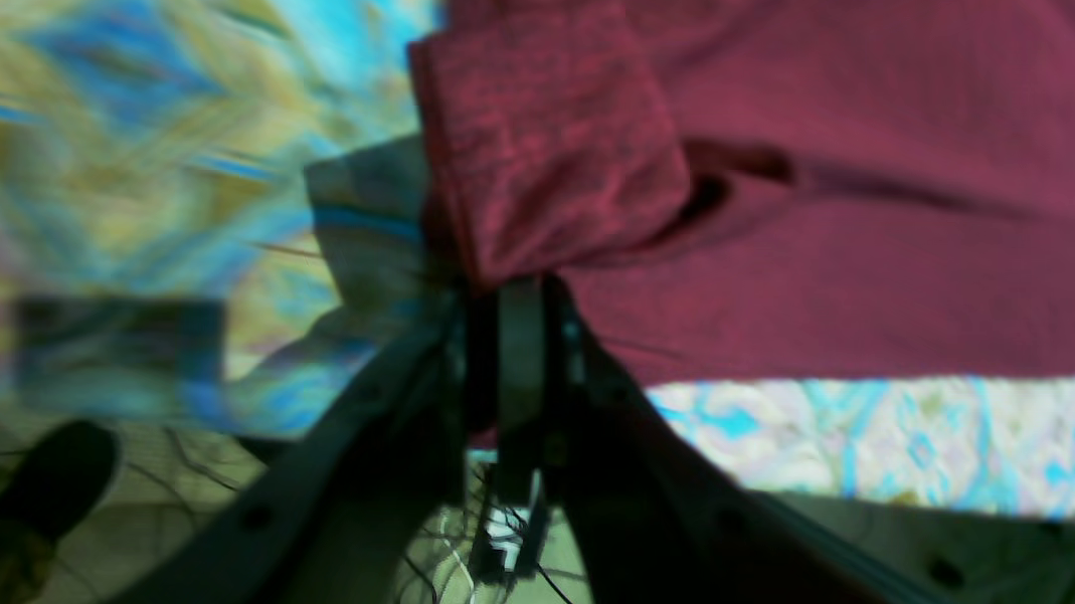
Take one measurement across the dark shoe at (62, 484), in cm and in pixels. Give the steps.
Actual size ~ 11.2 cm
Edges: (25, 457), (92, 506)
Size in the image = sqrt((92 - 25)**2 + (506 - 457)**2) = 83 px
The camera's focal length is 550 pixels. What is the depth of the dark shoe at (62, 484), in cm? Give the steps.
Distance from the camera = focal length * actual size / size in the image = 550 * 11.2 / 83 = 74.2 cm
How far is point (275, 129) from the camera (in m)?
0.145
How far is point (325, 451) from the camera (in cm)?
7.5
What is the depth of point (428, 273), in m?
0.163
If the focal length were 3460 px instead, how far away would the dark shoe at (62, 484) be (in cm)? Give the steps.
Distance from the camera = focal length * actual size / size in the image = 3460 * 11.2 / 83 = 466.9 cm
